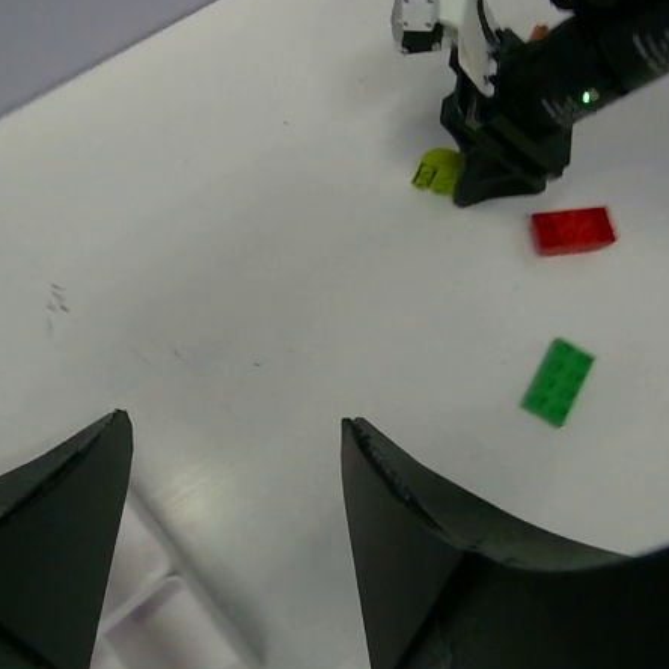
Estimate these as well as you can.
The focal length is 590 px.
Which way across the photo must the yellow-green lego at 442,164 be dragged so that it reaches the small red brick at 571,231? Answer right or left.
right

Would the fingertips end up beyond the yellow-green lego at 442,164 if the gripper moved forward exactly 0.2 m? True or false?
false

